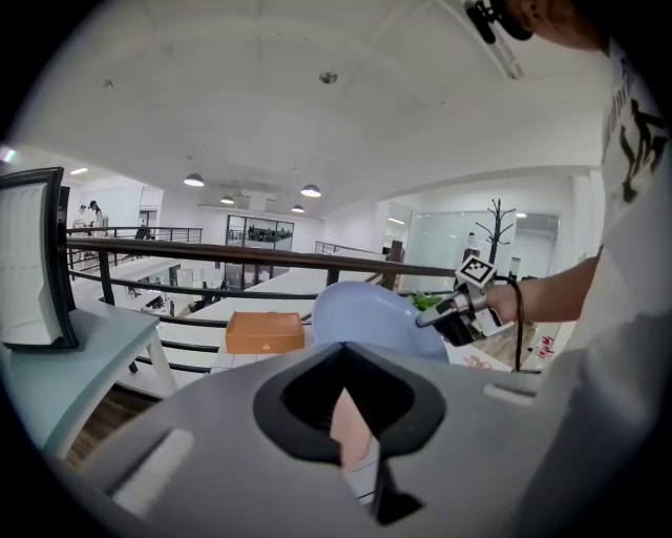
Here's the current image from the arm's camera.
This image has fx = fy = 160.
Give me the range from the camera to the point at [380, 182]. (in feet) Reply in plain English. Looking through the camera, the point at [380, 182] is about 10 feet away.
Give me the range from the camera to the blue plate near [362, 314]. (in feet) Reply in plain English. Looking through the camera, the blue plate near [362, 314] is about 1 foot away.
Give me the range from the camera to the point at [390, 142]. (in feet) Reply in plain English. Looking through the camera, the point at [390, 142] is about 9 feet away.
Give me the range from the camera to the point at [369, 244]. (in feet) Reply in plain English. Looking through the camera, the point at [369, 244] is about 13 feet away.
